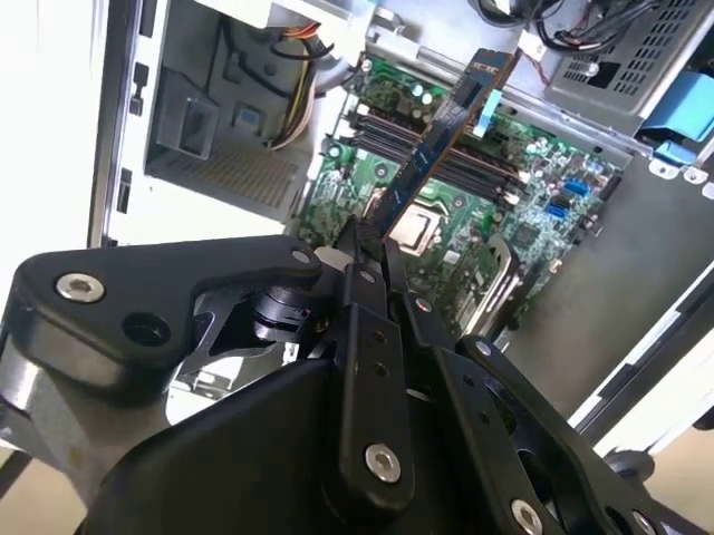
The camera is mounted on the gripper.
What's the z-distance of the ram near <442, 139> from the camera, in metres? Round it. 0.15 m or so.
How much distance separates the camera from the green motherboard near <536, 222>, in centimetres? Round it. Close to 40 cm.
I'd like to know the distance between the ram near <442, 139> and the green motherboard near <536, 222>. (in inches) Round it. Just about 11 in.
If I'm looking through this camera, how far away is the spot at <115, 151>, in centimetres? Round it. Estimated at 22 cm.
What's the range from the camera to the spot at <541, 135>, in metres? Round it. Approximately 0.36 m.
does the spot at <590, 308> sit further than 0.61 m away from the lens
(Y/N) N
